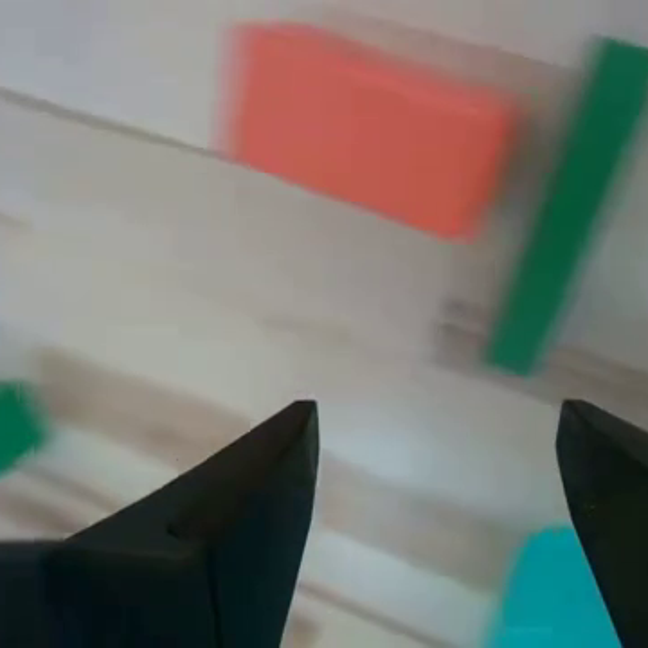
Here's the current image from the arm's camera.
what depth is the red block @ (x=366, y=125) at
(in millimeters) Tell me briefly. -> In camera coordinates, the red block @ (x=366, y=125) has a depth of 119 mm.
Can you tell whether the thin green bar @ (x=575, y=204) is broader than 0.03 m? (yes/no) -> no
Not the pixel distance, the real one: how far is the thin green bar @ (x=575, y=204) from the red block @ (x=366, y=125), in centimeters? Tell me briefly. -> The distance separating the thin green bar @ (x=575, y=204) and the red block @ (x=366, y=125) is roughly 4.6 cm.
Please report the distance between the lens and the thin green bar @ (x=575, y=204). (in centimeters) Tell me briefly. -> The distance between the lens and the thin green bar @ (x=575, y=204) is 12.0 cm.
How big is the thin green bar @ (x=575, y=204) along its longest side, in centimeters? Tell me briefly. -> At its longest, the thin green bar @ (x=575, y=204) measures roughly 7.3 cm.
